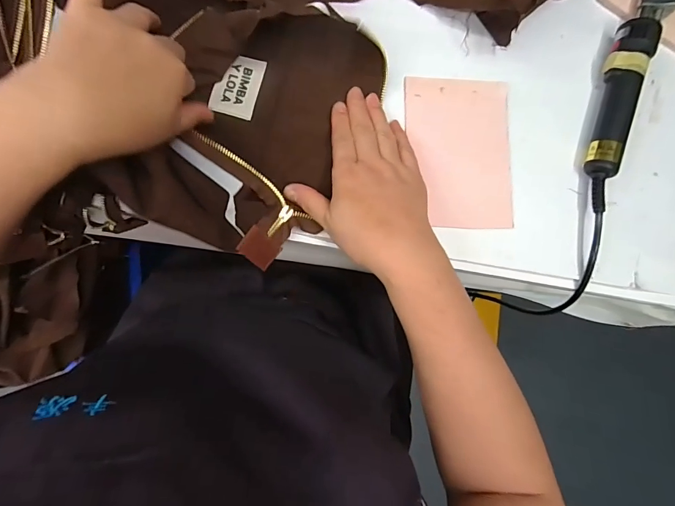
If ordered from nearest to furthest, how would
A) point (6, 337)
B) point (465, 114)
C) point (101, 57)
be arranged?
point (101, 57) < point (465, 114) < point (6, 337)

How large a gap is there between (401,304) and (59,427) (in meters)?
0.22

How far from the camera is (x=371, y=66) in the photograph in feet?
1.20

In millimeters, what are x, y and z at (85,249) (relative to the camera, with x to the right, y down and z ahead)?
(-382, -8, 606)

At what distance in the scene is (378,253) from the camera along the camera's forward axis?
0.30 metres

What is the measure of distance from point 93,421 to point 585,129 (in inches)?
18.56

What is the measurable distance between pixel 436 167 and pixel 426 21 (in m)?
0.15

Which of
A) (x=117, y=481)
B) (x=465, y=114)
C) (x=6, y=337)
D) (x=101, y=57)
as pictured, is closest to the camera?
(x=117, y=481)

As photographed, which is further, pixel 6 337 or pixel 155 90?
pixel 6 337

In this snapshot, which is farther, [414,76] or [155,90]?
[414,76]

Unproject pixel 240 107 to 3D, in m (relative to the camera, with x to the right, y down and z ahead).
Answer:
(-0.091, -0.137, 0.363)

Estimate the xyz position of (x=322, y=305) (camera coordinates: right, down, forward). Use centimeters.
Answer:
(-2.0, 6.6, 51.6)

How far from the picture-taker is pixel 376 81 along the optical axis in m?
0.37

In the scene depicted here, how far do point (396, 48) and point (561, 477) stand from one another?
268.5 centimetres

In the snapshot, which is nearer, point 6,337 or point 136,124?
point 136,124

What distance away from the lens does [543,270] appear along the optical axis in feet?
1.31

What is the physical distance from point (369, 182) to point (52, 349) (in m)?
0.57

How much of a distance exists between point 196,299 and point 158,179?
7.74 inches

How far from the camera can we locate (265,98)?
1.201ft

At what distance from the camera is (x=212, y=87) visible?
0.36 meters

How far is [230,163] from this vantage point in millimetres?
342

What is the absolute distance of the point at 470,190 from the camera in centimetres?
37.6

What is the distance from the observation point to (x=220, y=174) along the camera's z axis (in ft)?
1.12
